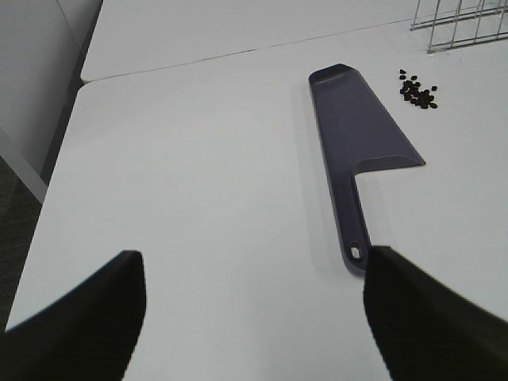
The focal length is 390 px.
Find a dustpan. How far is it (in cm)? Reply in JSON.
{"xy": [361, 135], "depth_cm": 50.0}
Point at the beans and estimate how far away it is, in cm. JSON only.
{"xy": [422, 99], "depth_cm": 52.7}
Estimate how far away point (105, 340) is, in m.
0.09
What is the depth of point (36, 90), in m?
0.67
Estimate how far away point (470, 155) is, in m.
0.46
